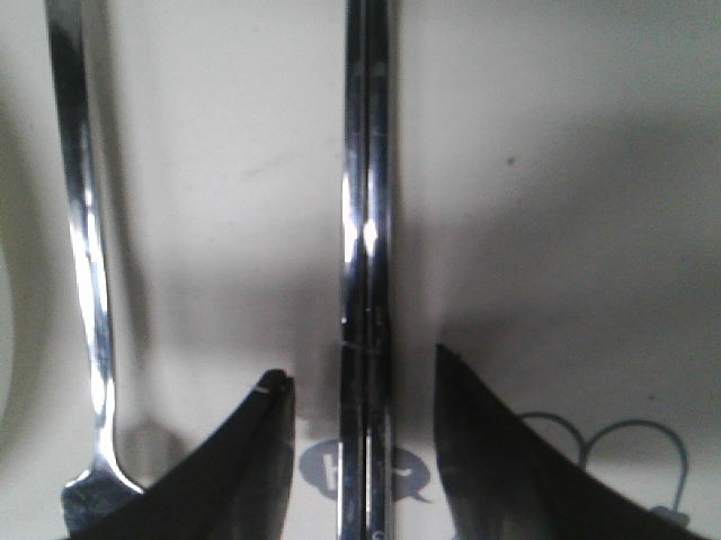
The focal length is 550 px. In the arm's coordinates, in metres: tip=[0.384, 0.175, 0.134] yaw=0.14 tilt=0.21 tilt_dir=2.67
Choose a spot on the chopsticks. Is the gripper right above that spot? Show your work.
Chopsticks: at (368, 259)
Spot straight below the gripper: (378, 385)
Offset right in the image ≈ -0.001 m
Offset up in the image ≈ 0.029 m
Image right, in the arm's axes = (cos(yaw), sin(yaw)) = (cos(0.14), sin(0.14)) = (0.990, 0.140)
Image up, in the arm's axes = (-sin(yaw), cos(yaw)) = (-0.140, 0.990)
Move = offset right × image right + offset up × image up = -0.001 × (0.990, 0.140) + 0.029 × (-0.140, 0.990) = (-0.005, 0.029) m
Goal = tip + move = (0.384, 0.175) + (-0.005, 0.029) = (0.379, 0.204) m
Distance to move = √((-0.005)² + 0.029²) = 0.029 m
Lined up (within 0.02 m)? 0.029 ≥ 0.02, so no
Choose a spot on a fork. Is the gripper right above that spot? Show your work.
Fork: at (86, 271)
Spot straight below the gripper: (378, 385)
Offset right in the image ≈ -0.066 m
Offset up in the image ≈ 0.027 m
Image right, in the arm's axes = (cos(yaw), sin(yaw)) = (cos(0.14), sin(0.14)) = (0.990, 0.140)
Image up, in the arm's axes = (-sin(yaw), cos(yaw)) = (-0.140, 0.990)
Move = offset right × image right + offset up × image up = -0.066 × (0.990, 0.140) + 0.027 × (-0.140, 0.990) = (-0.069, 0.017) m
Goal = tip + move = (0.384, 0.175) + (-0.069, 0.017) = (0.315, 0.192) m
Distance to move = √((-0.069)² + 0.017²) = 0.071 m
Lined up (within 0.02 m)? 0.071 ≥ 0.02, so no
